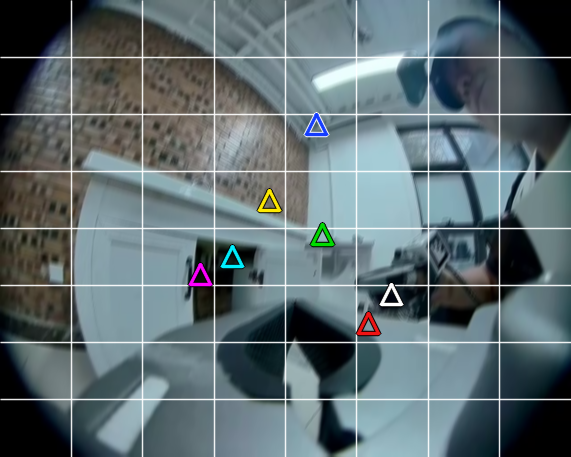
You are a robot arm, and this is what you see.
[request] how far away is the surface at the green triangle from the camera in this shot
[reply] 1.642 metres
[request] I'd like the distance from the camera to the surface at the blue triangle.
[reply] 1.908 metres
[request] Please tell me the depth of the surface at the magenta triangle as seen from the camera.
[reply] 0.724 metres
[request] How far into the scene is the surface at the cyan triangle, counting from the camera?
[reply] 0.846 metres
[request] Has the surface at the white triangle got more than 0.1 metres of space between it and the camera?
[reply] Yes
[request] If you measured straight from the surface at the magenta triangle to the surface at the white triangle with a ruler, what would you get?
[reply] 0.908 metres
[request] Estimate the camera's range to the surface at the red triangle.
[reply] 0.050 metres
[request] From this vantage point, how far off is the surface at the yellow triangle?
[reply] 1.276 metres
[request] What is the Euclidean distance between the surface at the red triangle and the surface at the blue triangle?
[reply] 2.641 metres
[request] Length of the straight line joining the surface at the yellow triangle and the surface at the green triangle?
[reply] 0.781 metres
